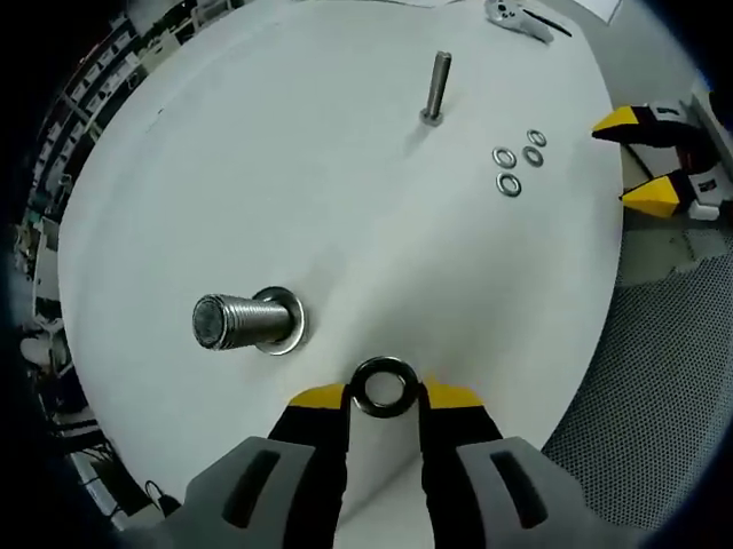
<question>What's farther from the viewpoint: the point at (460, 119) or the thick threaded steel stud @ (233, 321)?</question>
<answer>The point at (460, 119)</answer>
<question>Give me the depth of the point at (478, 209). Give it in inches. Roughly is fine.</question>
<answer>Approx. 5 in</answer>
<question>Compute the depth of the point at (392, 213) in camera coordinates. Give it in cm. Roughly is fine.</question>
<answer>Approx. 14 cm</answer>
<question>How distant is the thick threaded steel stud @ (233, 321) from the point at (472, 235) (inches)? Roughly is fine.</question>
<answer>Approx. 5 in</answer>
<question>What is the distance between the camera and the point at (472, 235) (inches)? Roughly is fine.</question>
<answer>Approx. 5 in</answer>
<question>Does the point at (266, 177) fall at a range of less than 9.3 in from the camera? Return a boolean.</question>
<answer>True</answer>
